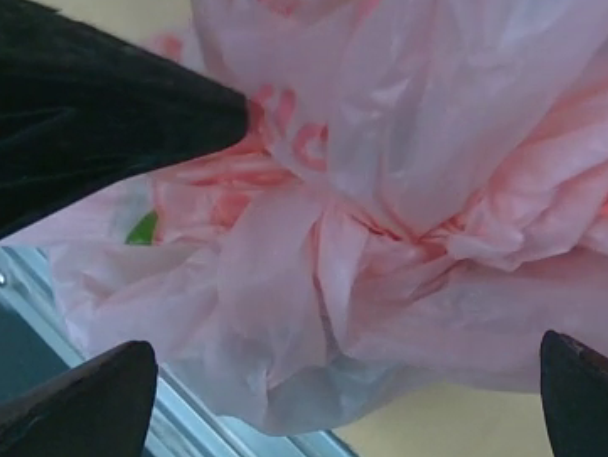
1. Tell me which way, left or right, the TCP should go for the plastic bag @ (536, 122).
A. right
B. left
A
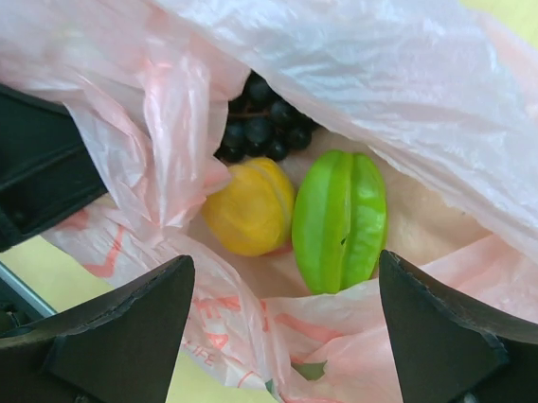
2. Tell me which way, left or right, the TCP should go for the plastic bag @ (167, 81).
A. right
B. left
B
